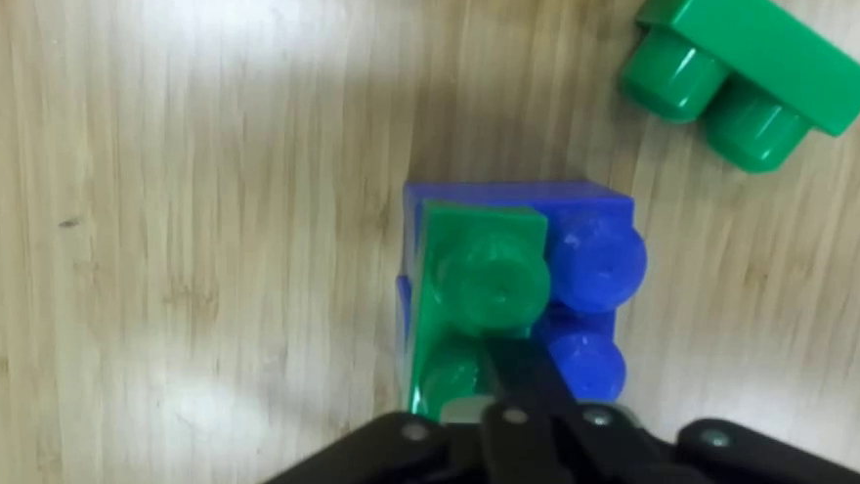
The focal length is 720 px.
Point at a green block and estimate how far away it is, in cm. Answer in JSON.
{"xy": [734, 67], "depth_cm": 20.5}
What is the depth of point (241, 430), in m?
0.259
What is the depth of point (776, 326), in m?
0.259
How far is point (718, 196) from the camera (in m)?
0.244
